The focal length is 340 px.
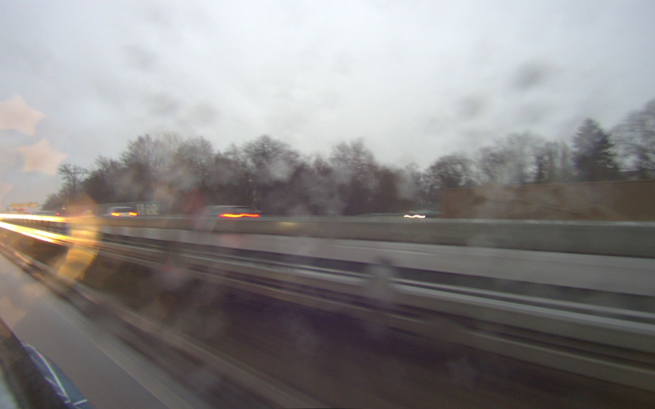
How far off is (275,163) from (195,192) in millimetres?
12304

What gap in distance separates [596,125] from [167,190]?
267ft

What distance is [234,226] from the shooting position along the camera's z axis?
17.5 metres

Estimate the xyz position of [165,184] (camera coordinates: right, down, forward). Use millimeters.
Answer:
(-22614, -2691, 49042)

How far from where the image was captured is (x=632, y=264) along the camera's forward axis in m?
1.89

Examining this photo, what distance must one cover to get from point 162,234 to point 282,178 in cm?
5004

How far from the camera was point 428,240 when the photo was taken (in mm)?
2641

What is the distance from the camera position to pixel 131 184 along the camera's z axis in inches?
2271

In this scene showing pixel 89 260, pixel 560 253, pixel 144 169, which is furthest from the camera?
pixel 144 169

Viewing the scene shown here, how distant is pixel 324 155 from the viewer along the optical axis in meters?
53.0

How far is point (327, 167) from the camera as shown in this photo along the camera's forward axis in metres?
54.1

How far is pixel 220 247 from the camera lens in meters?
12.0

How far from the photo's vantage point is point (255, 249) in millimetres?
11189

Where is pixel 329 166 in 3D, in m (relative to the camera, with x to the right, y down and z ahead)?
(1.02, -5.52, 52.89)

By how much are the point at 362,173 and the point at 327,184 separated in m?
12.1

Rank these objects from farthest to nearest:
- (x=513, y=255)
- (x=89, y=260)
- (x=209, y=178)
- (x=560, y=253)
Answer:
(x=209, y=178), (x=89, y=260), (x=513, y=255), (x=560, y=253)

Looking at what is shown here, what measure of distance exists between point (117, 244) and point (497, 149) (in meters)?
69.6

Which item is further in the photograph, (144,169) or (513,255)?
(144,169)

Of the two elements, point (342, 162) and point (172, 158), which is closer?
point (172, 158)

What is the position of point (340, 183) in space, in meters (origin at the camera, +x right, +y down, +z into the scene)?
(2.59, -2.81, 49.14)

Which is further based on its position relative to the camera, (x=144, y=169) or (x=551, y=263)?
(x=144, y=169)

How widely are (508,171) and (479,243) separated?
70.9 m

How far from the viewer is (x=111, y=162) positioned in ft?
231
